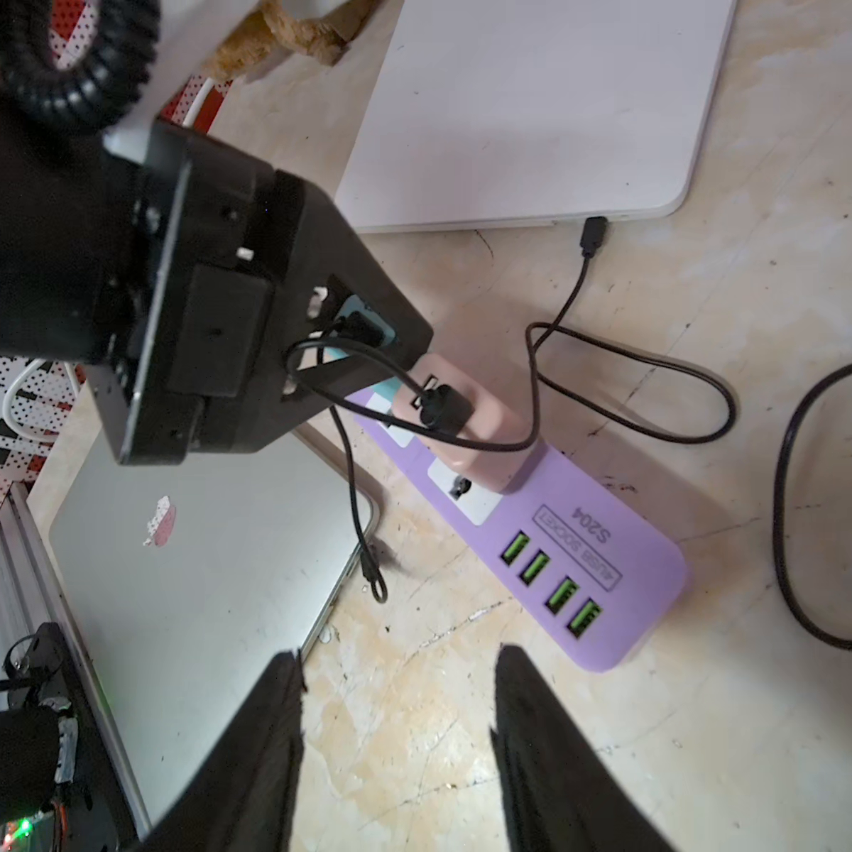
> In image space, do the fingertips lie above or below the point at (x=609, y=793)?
above
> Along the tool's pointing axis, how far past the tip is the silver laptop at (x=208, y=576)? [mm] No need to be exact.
163 mm
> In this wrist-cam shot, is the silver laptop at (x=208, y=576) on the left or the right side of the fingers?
left
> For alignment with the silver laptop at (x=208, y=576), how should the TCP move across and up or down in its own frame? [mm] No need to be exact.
115 mm to the left / 128 mm down
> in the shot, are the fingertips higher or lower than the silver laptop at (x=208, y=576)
lower
